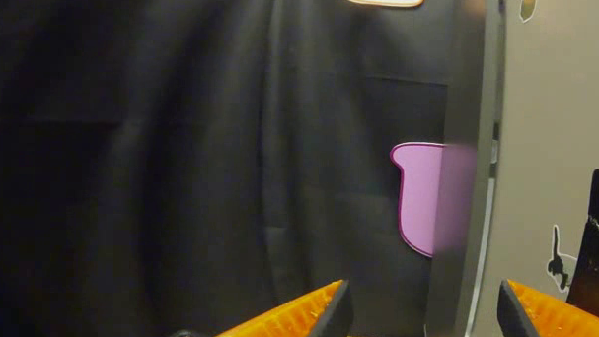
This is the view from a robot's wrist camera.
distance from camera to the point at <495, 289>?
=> 24.3 centimetres
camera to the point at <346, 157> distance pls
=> 65.8 centimetres
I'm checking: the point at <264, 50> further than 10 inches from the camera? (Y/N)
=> Y
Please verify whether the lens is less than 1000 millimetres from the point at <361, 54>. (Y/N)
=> Y
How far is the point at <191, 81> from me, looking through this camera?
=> 47.3 centimetres
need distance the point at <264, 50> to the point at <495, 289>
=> 61.8 centimetres
